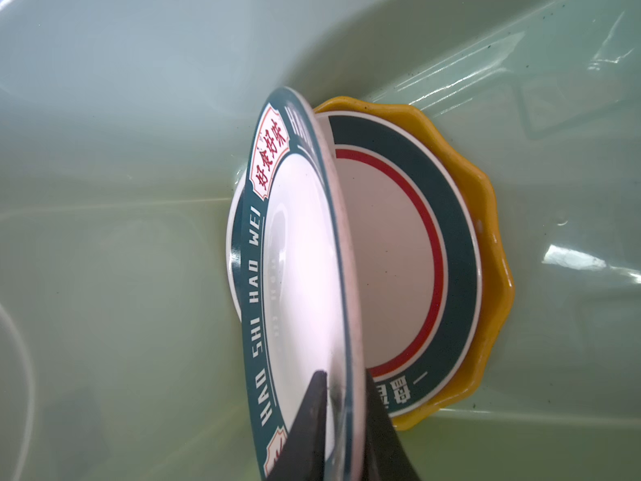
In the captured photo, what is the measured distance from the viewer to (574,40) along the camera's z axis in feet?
0.40

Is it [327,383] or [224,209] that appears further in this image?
[224,209]

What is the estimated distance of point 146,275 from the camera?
0.18 m

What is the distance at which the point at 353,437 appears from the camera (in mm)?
63

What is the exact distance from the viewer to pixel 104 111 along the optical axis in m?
0.14

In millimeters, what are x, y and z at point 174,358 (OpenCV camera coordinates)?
(-95, 72, 189)

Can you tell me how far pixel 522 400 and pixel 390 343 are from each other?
81 mm

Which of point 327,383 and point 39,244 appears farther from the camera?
point 39,244

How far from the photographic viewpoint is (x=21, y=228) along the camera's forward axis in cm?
14.7

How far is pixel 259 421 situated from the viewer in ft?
0.54

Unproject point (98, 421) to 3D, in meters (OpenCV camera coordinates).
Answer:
(-0.117, 0.089, 0.156)

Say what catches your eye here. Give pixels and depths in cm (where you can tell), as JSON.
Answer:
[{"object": "red-ringed plate", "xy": [400, 249]}, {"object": "yellow scalloped plate", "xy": [493, 270], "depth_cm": 13.0}, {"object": "mint plastic bin", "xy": [114, 249], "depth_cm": 17.4}]

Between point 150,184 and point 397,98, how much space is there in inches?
6.79

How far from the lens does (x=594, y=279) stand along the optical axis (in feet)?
0.42

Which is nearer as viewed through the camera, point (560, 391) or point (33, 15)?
point (33, 15)

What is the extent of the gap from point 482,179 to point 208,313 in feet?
0.65

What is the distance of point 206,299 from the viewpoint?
211 millimetres

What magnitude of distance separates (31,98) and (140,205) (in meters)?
0.07
